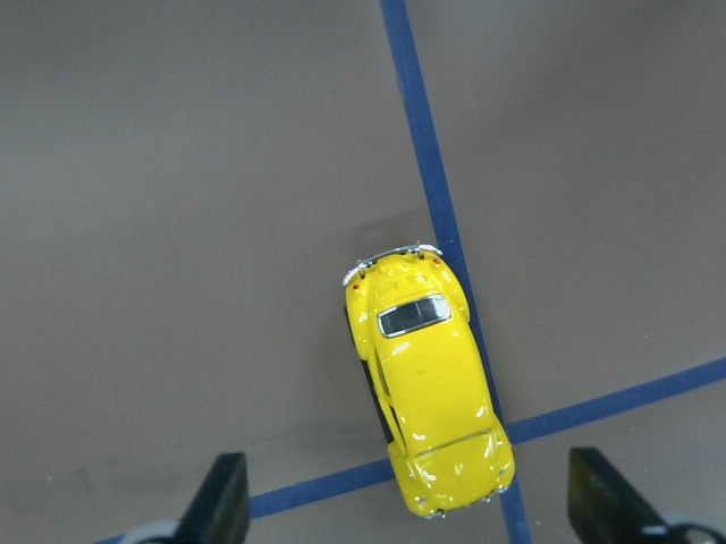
The car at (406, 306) sits six centimetres from the gripper's fingertips.
